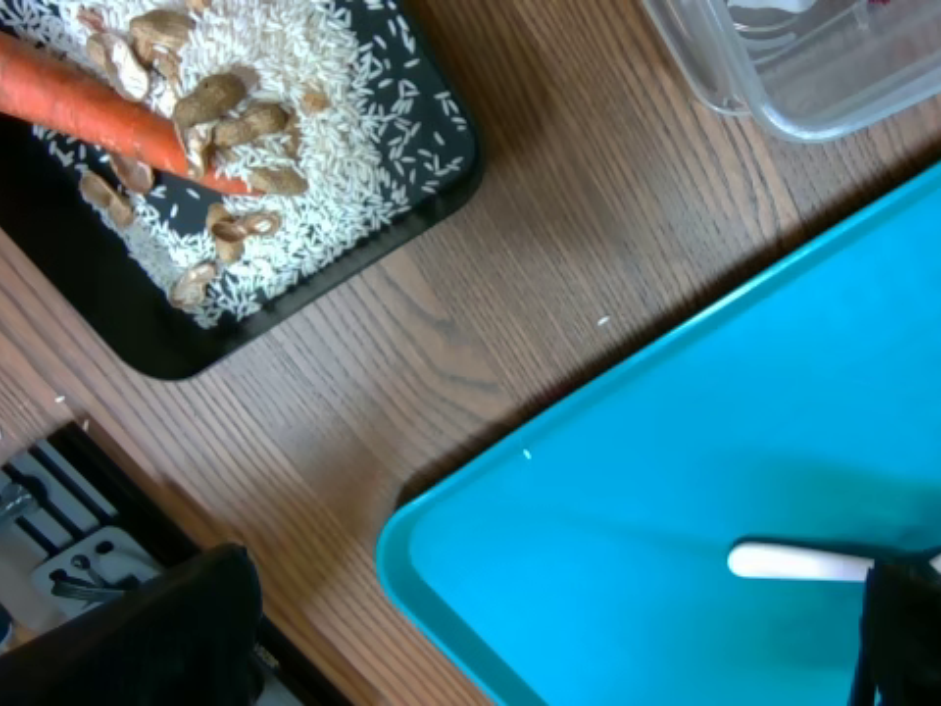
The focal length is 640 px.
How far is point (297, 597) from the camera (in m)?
0.369
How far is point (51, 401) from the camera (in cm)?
32.6
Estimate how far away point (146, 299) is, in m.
0.299
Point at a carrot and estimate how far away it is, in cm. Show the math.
Position in the image: (8, 77)
Endpoints: (50, 127), (74, 67)
Apparent span = √((74 − 50)² + (127 − 67)²) = 65 px
True span ≈ 2.6 cm
Depth = focal length × true span ÷ apparent span = 640 × 2.6 ÷ 65 = 25.6 cm
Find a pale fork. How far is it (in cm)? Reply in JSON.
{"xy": [759, 559], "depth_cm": 34.5}
